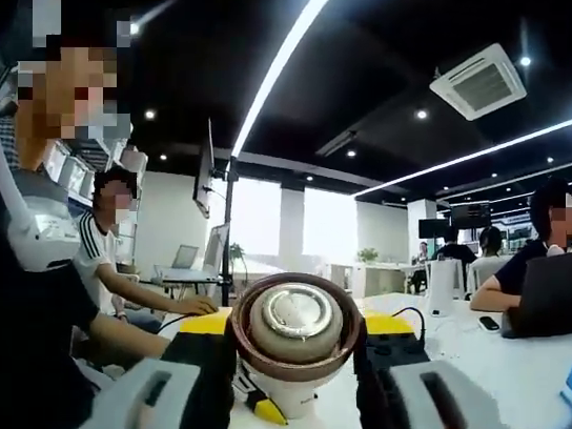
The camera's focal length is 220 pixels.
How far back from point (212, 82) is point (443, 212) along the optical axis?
2.90 m
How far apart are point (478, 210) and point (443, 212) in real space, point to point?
3.84 m
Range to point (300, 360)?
0.08 m
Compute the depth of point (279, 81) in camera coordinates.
2.42 m
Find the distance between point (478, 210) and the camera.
2.02 m
